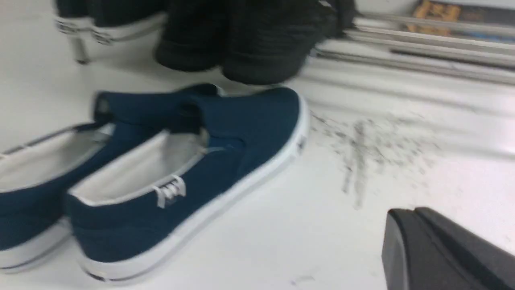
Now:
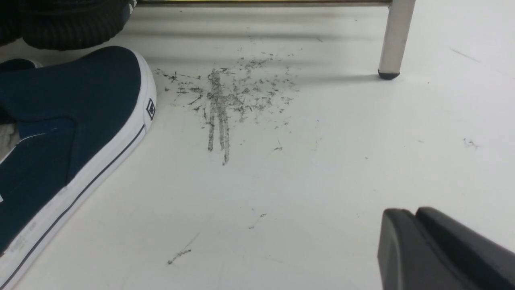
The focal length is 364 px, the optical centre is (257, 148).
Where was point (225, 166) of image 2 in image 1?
[357, 211]
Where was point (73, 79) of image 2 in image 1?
[249, 108]
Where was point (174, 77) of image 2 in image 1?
[322, 120]
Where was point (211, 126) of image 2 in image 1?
[349, 171]
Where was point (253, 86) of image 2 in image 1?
[396, 142]
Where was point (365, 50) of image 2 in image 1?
out of view
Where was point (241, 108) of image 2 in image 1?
[381, 161]
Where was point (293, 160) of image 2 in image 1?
hidden
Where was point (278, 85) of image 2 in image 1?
[422, 147]
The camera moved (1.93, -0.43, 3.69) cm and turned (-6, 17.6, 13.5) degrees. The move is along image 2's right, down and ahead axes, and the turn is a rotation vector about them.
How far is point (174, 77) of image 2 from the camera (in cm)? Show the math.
Match in image 1: (322, 120)
Lens distortion: small
Corrected for the turn = (322, 120) rotated by (6, -17.6, -13.5) degrees = (197, 80)
Shift in x = 197 - 174 = 23 px
Pixels from centre = 197 - 257 = -60 px
Depth = (focal length * move right - pixels from centre * move ahead) / shift = (364 * 1.93 - (-60) * 3.69) / 23 = (702.52 - (-221.4)) / 23 = 923.92 / 23 = 40.2 cm
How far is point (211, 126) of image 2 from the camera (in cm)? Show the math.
Match in image 1: (349, 171)
Lens distortion: small
Corrected for the turn = (349, 171) rotated by (6, -17.6, -13.5) degrees = (234, 124)
Shift in x = 234 - 211 = 23 px
Pixels from centre = 234 - 257 = -23 px
Depth = (focal length * move right - pixels from centre * move ahead) / shift = (364 * 1.93 - (-23) * 3.69) / 23 = (702.52 - (-84.87)) / 23 = 787.39 / 23 = 34.2 cm
